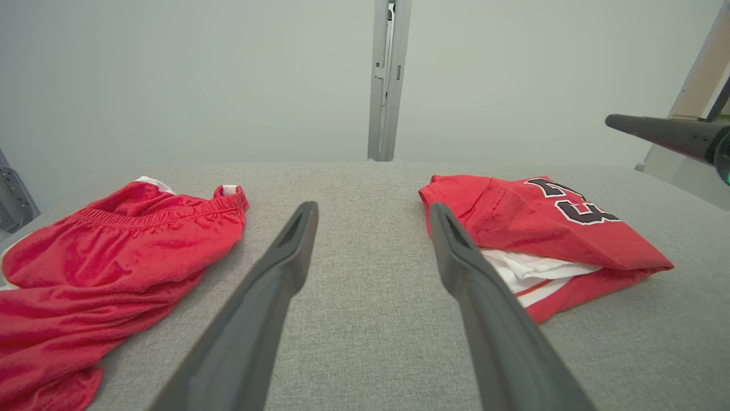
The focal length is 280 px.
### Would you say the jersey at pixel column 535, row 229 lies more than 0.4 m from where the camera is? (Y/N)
N

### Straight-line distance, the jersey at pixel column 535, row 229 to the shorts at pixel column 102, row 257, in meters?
0.389 m

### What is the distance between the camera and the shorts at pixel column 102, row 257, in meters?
0.228 m

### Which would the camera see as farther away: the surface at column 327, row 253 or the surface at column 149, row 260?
the surface at column 327, row 253

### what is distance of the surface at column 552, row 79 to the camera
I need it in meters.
0.778 m

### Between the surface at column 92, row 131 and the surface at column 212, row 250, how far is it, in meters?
0.773 m

